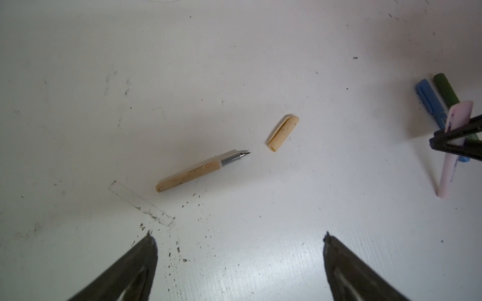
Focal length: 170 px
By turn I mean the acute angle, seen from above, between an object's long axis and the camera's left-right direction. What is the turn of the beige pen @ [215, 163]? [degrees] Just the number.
21
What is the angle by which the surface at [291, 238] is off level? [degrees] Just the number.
0
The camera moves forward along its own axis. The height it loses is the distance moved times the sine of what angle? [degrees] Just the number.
77
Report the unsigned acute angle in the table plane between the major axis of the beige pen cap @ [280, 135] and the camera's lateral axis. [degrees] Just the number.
48
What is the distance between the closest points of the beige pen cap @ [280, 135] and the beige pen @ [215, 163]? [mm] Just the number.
29
